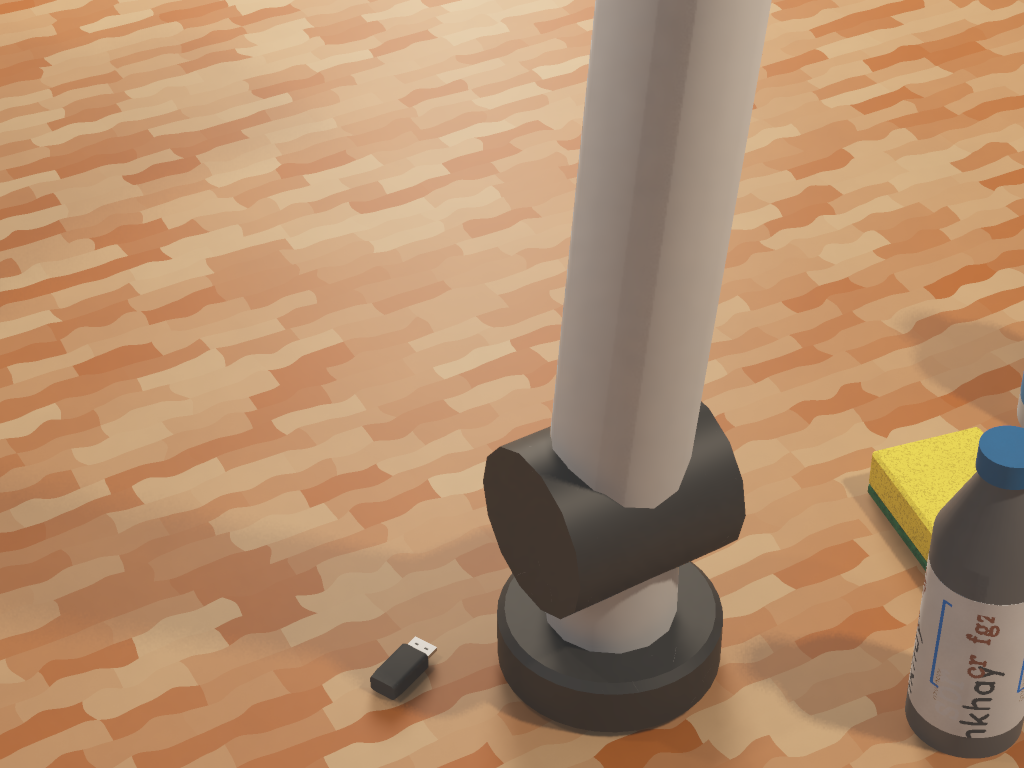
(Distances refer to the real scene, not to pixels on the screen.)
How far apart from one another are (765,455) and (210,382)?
34.0 cm

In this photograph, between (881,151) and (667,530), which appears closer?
(667,530)

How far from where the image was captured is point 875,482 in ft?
3.791

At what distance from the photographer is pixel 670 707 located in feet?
3.357

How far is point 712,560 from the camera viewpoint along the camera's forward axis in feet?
3.696

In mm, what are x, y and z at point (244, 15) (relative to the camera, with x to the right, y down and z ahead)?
(-212, -292, 1628)

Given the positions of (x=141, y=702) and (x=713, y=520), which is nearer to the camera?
(x=713, y=520)

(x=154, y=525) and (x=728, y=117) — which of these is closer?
(x=728, y=117)

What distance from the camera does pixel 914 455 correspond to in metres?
1.148

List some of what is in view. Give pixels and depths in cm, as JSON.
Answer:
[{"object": "bottle", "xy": [974, 611], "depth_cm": 95.4}]

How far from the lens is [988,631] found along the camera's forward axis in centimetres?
95.9

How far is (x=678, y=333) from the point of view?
2.904ft

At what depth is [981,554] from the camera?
0.938 m

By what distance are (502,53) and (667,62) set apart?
806 mm

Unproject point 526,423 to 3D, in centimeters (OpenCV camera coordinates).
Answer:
(0.9, 2.3, 122.2)

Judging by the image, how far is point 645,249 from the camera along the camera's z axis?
2.785 feet

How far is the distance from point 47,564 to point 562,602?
317mm

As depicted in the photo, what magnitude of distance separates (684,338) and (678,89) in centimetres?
13.6
